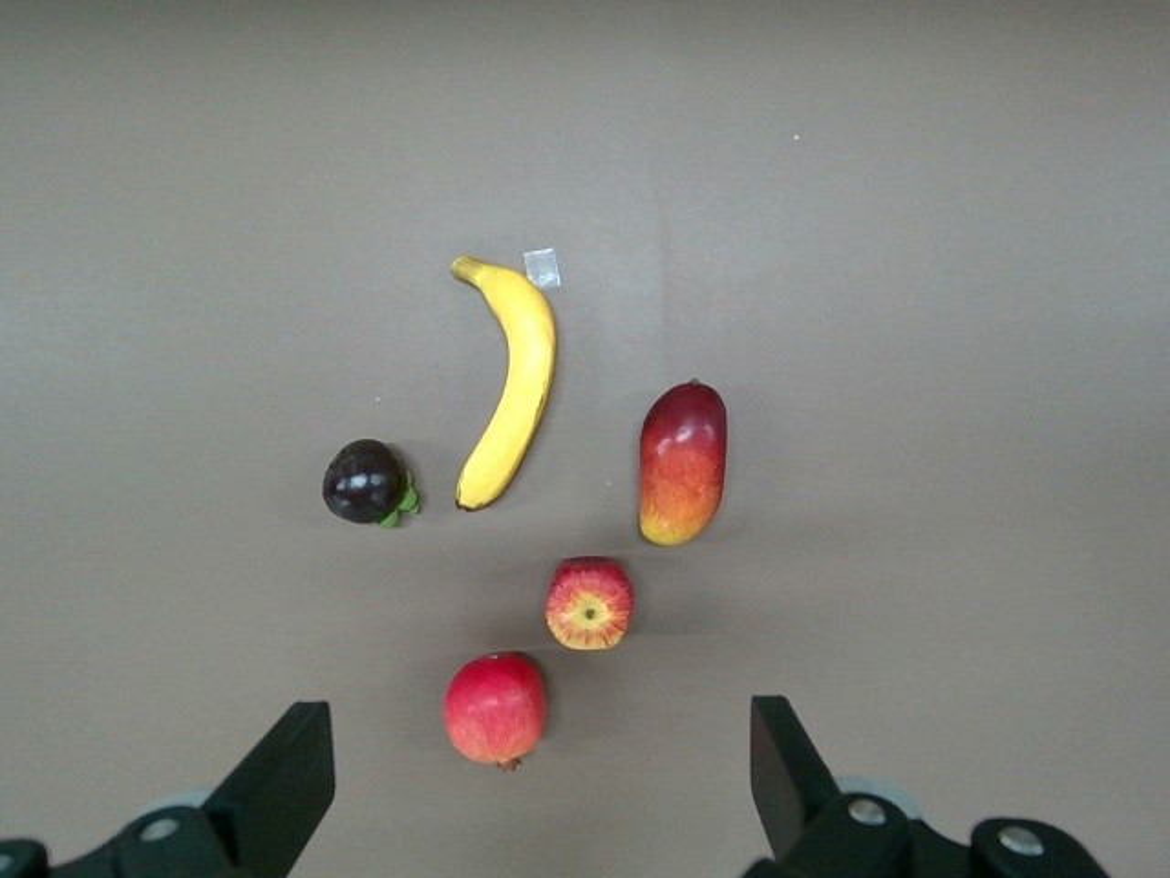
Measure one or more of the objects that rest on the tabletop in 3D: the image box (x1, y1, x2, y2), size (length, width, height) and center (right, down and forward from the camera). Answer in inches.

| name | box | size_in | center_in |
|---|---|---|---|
| red apple | [444, 653, 547, 770] | [3.0, 2.9, 2.5] | [-2.6, 7.8, 21.4] |
| yellow banana | [452, 256, 556, 510] | [7.3, 3.0, 1.5] | [-2.4, -1.7, 21.0] |

